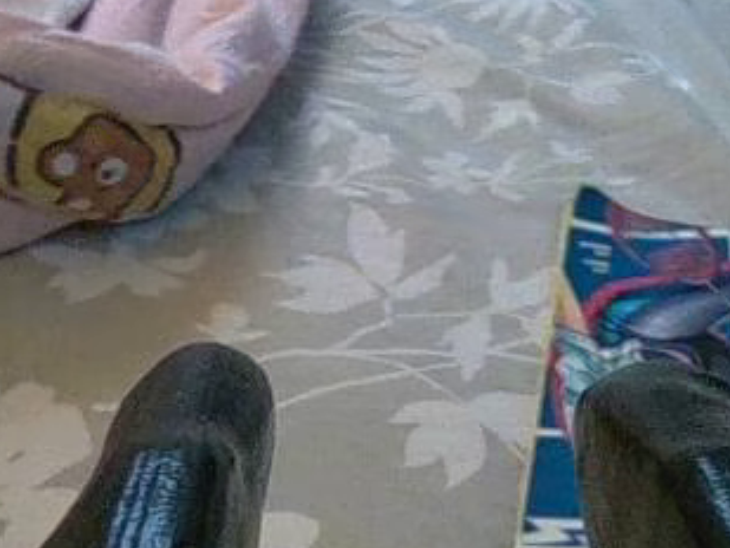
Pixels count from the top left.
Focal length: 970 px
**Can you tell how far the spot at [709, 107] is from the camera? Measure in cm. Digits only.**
50.3

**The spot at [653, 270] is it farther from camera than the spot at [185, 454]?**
yes

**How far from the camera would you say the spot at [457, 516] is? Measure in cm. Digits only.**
30.4

